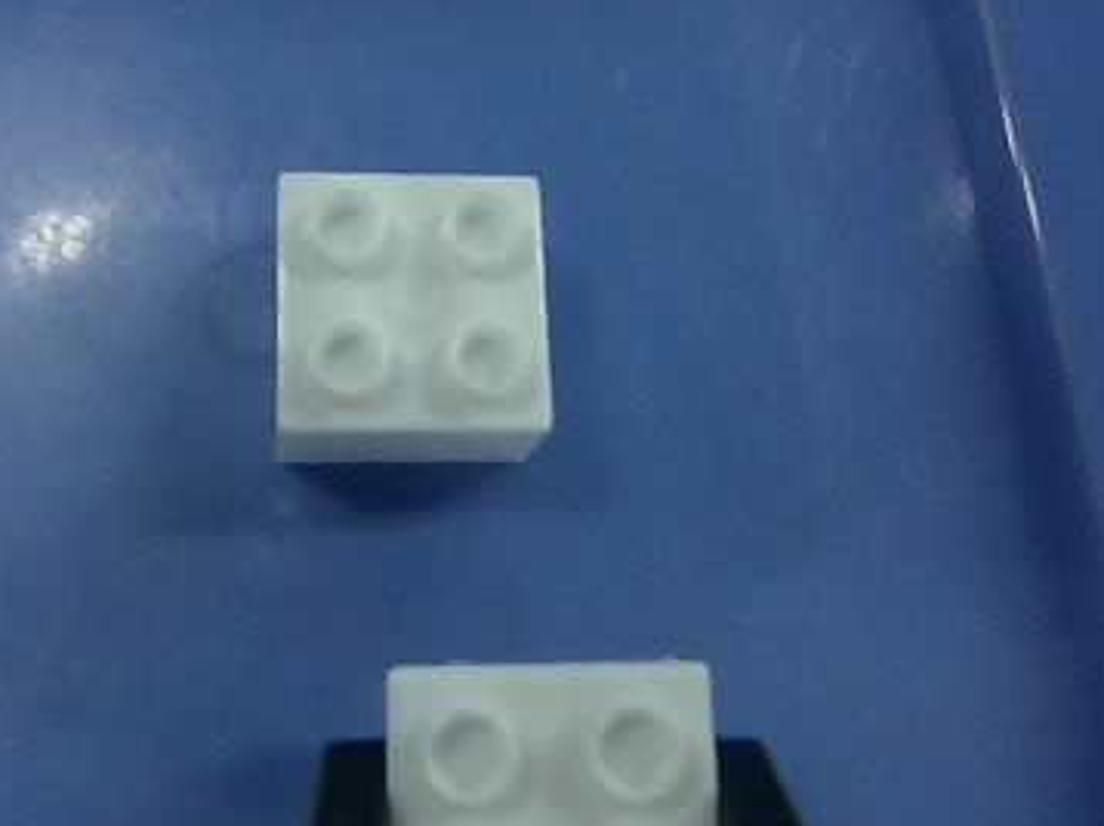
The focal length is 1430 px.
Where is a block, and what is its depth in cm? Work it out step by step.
Position in the image: (408, 275)
Edge pixels: (413, 177), (413, 460)
Apparent size = 460 - 177 = 283 px
True size ≈ 3.4 cm
Depth = focal length · true size / apparent size = 1430 · 3.4 / 283 = 17.2 cm
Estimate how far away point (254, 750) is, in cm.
17.1
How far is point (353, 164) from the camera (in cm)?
19.5
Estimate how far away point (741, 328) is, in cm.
19.4
